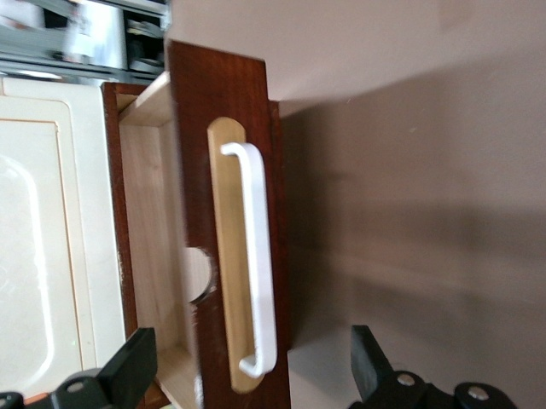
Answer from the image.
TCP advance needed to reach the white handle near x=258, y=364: 5 centimetres
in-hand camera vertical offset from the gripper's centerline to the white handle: 6 centimetres down
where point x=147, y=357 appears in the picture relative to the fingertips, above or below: below
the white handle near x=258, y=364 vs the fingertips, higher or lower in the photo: lower
